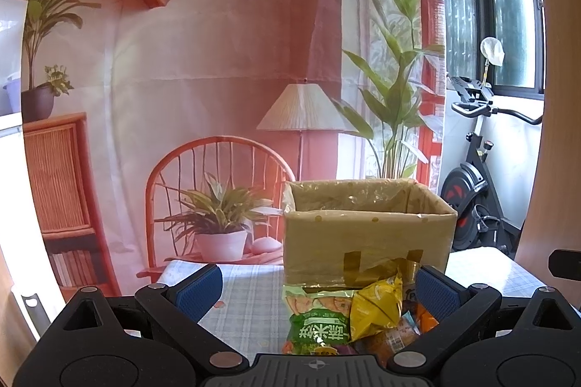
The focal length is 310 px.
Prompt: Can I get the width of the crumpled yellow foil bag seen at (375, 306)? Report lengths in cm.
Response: Roughly 8.0 cm.

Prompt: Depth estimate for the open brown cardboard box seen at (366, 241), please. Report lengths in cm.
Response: Depth: 49.6 cm.

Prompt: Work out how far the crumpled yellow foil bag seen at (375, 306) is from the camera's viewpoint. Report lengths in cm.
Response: Around 42.2 cm.

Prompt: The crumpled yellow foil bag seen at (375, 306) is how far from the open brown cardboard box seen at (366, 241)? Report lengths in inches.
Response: roughly 4.4 in

